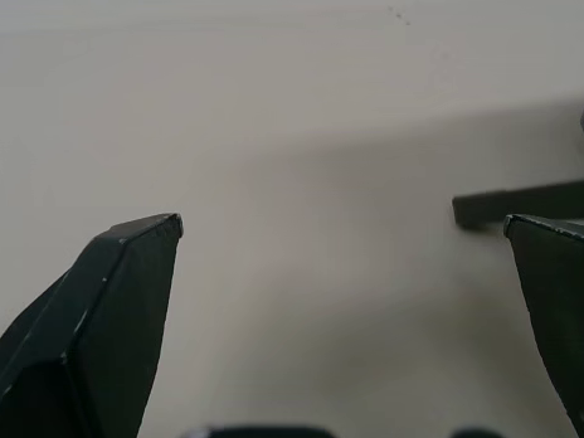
Tell me how far into the scene point x=533, y=300 sits, measured from the camera.
(A) 92 mm (B) 51 mm (C) 167 mm (D) 304 mm

A

From the camera's point of view, is point x=142, y=264 more than 120 mm away?
(A) No (B) Yes

A

Need depth of point x=152, y=243 from the camera.
(A) 157 mm (B) 47 mm (C) 25 mm (D) 85 mm

D

How distant is point x=451, y=233 from point x=74, y=397?
(A) 39 mm (B) 56 mm (C) 118 mm (D) 82 mm

C

What's the camera's distance to point x=74, y=397?
(A) 63 mm (B) 88 mm

A

How far from point x=554, y=305 is point x=533, y=300?

8 mm.

Let me know the depth of point x=554, y=305.
(A) 85 mm (B) 166 mm

A

